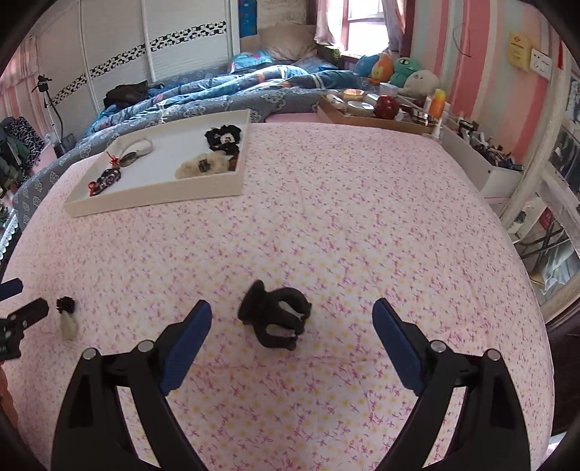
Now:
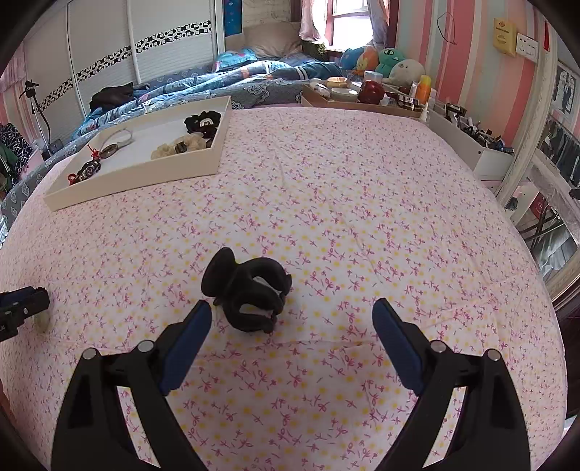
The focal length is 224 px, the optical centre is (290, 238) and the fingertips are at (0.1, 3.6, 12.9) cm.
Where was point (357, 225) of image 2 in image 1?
[368, 253]
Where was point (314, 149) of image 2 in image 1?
[332, 173]
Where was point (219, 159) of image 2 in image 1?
[242, 180]
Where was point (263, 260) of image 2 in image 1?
[288, 290]
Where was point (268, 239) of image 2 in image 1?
[289, 265]
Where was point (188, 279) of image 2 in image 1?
[218, 299]
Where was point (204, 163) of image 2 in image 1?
[228, 185]
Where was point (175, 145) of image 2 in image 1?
[199, 163]
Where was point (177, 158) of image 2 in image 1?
[202, 179]
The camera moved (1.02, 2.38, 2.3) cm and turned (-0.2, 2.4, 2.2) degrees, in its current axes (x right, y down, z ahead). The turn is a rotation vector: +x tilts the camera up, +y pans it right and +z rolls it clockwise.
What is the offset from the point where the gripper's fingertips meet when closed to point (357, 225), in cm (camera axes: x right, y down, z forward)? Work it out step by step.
Match in image 1: (368, 253)
Lens distortion: too large to triangulate
Estimated depth ~ 19.6 cm
Right of the camera ~ 6.1 cm
Down from the camera ~ -1.2 cm
From the fingertips = (right, down, depth) - fingertips = (6.1, -1.2, 19.6) - (0.1, 3.6, 12.9) = (6.0, -4.8, 6.7) cm
If I closed now, would that point be between the fingertips? no
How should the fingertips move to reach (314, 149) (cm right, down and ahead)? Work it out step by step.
Match in image 1: (332, 173)
Lens distortion: too large to triangulate
Estimated depth ~ 27.9 cm
Right of the camera ~ 3.2 cm
Down from the camera ~ -11.7 cm
From the fingertips = (right, down, depth) - fingertips = (3.2, -11.7, 27.9) - (0.1, 3.6, 12.9) = (3.1, -15.3, 15.0) cm
If I closed now, would that point be between the fingertips? no
